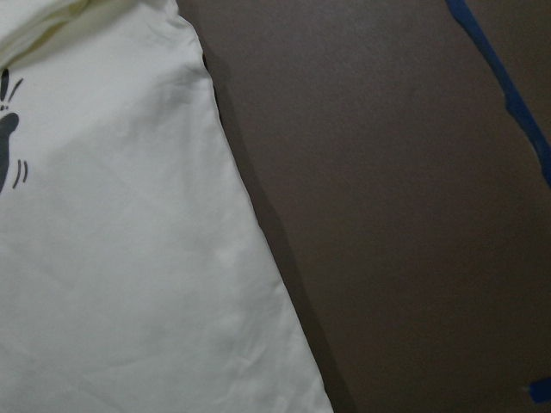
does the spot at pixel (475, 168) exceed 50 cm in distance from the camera no
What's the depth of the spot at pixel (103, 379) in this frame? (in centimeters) Roughly 25.9 cm from the viewpoint.
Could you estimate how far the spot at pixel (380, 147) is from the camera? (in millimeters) The spot at pixel (380, 147) sits about 235 mm away.
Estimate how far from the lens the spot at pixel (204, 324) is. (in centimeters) 24.6 cm.
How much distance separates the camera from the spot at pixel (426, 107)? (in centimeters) Approximately 23.1 cm.
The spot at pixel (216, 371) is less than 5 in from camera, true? no
